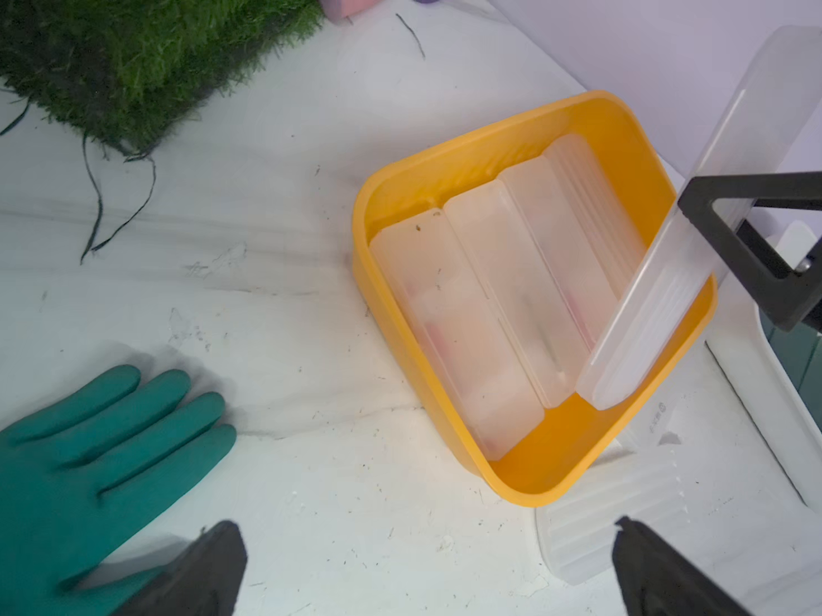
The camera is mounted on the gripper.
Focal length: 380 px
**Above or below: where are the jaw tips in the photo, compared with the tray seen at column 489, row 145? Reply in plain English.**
The jaw tips appear below the tray seen at column 489, row 145 in the photo.

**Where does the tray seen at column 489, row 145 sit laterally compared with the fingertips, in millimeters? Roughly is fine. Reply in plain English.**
The lateral shift required before the jaws line up with the tray seen at column 489, row 145 is 46mm right.

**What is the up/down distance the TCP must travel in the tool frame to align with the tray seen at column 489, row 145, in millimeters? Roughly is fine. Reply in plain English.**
The up/down move of the end effector in its own frame that lines it up with the tray seen at column 489, row 145 is 75mm up.

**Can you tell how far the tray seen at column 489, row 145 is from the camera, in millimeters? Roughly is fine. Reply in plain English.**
The tray seen at column 489, row 145 appears at a camera distance of 321mm.

